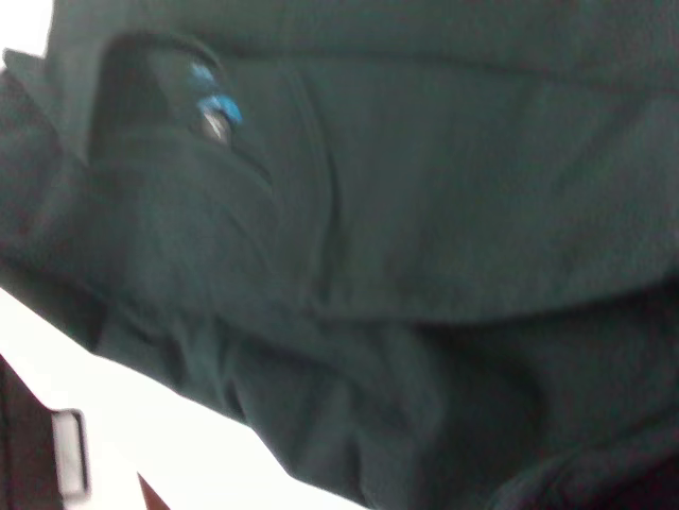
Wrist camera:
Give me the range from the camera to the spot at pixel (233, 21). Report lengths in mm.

340 millimetres

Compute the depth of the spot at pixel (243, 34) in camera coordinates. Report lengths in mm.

335 millimetres

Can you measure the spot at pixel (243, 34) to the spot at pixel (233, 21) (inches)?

0.4 inches

